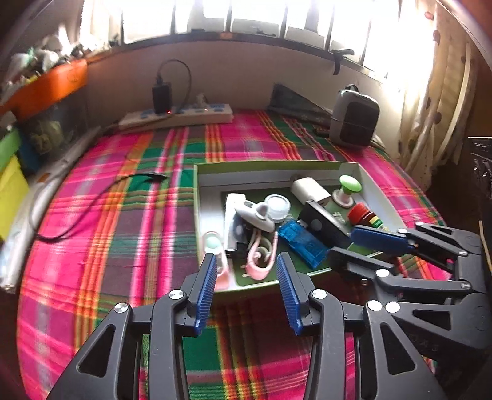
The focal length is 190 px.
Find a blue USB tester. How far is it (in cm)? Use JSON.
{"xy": [303, 243], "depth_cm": 17.1}
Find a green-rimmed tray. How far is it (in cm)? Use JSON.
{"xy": [264, 166], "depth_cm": 22.8}
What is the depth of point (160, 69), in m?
0.34
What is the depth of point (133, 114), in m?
0.35
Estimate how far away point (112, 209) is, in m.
0.19
